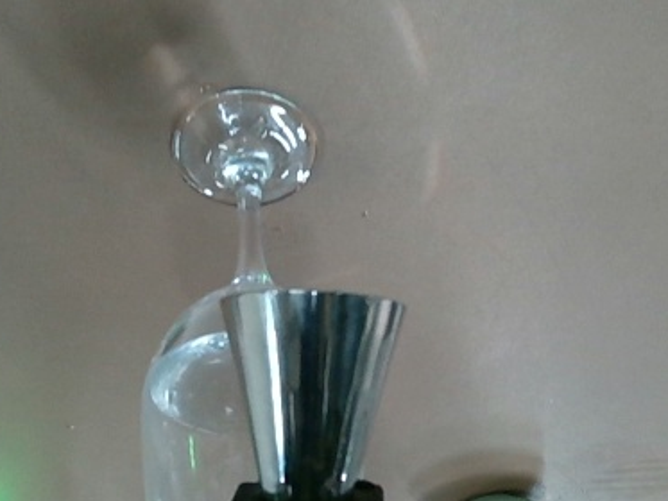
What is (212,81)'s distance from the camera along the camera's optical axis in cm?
30.9

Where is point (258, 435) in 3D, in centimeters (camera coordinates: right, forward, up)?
(-1.5, 14.1, -3.8)

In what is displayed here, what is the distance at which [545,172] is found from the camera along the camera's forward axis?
1.211 feet

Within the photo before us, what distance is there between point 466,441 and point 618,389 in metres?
0.14

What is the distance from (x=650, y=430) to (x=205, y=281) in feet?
1.49

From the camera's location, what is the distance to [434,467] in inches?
25.10

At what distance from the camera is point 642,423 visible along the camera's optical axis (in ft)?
2.00

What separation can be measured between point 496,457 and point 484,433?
5.8 centimetres

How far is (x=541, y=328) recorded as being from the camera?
48.0 cm

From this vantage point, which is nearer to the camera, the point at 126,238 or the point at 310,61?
the point at 310,61

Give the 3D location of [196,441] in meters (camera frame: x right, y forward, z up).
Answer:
(-0.048, 0.237, -0.066)

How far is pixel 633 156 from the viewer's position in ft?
1.20

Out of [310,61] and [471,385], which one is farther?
[471,385]

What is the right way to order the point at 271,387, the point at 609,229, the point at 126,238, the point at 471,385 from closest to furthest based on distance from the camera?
the point at 271,387, the point at 126,238, the point at 609,229, the point at 471,385

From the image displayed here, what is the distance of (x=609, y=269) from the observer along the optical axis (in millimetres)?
437

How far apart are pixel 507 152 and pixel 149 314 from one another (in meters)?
0.23

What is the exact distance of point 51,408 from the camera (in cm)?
49.3

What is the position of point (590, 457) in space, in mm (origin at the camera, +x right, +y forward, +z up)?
(249, 657, -202)

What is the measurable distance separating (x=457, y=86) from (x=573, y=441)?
426mm

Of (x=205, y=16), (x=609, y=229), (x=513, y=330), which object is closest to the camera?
(x=205, y=16)

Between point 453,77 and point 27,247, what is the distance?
9.32 inches

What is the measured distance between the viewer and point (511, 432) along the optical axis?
598 millimetres
